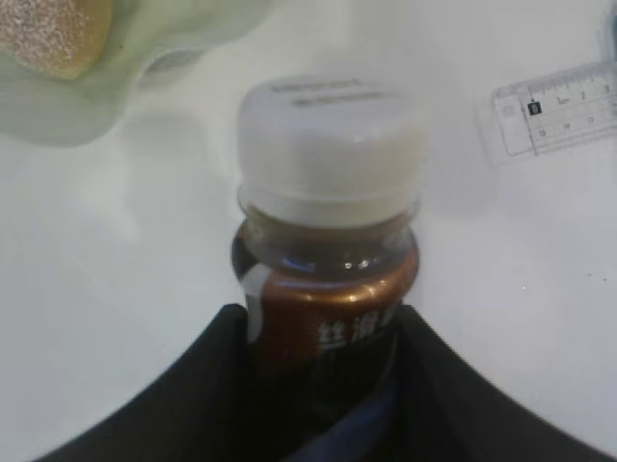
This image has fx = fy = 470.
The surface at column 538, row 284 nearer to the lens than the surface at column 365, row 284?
no
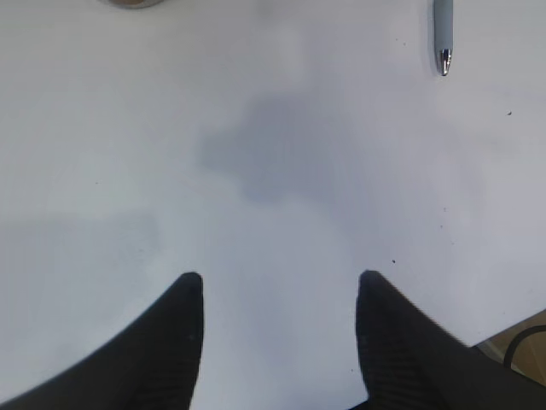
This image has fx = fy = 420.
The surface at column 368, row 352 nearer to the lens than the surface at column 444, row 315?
yes
